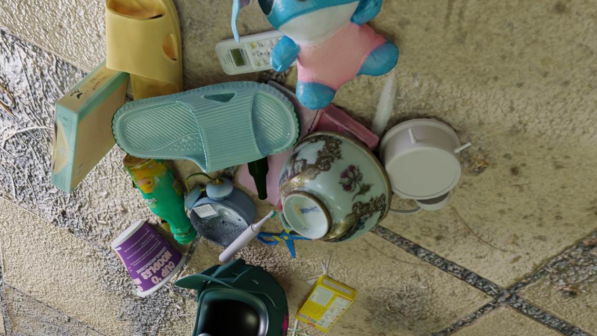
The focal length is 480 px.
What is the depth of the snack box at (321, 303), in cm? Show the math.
Edges: (339, 282), (312, 326)
Real size ~ 10.3 cm
Size in pixels = sqrt((339 - 312)**2 + (326 - 282)**2) = 52 px
Distance = focal length * real size / size in pixels = 480 * 10.3 / 52 = 95.1 cm
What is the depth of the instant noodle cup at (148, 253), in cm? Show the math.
Edges: (119, 234), (167, 281)
Real size ~ 14.1 cm
Size in pixels = sqrt((167 - 119)**2 + (281 - 234)**2) = 67 px
Distance = focal length * real size / size in pixels = 480 * 14.1 / 67 = 101.0 cm
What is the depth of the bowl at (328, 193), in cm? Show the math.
Edges: (279, 188), (391, 188)
Real size ~ 15.2 cm
Size in pixels = 391 - 279 = 112 px
Distance = focal length * real size / size in pixels = 480 * 15.2 / 112 = 65.1 cm
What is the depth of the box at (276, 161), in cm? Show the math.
Edges: (237, 180), (378, 138)
Real size ~ 22.5 cm
Size in pixels = sqrt((378 - 237)**2 + (180 - 138)**2) = 147 px
Distance = focal length * real size / size in pixels = 480 * 22.5 / 147 = 73.5 cm
